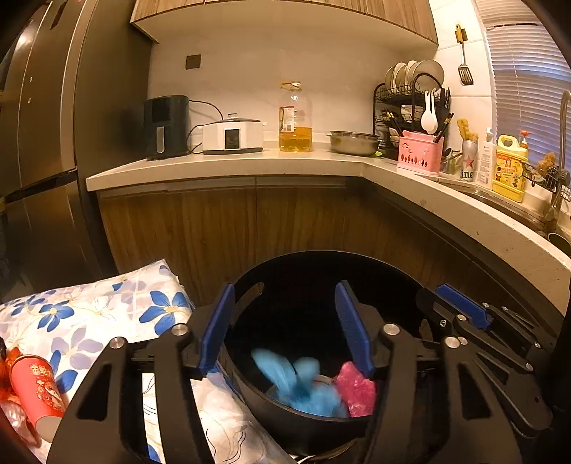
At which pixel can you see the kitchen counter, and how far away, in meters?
<221, 166>, 0.61 metres
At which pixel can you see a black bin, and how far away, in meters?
<303, 421>, 0.10 metres
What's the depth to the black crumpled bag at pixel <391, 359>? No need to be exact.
Can't see any black crumpled bag.
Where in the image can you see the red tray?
No red tray visible.
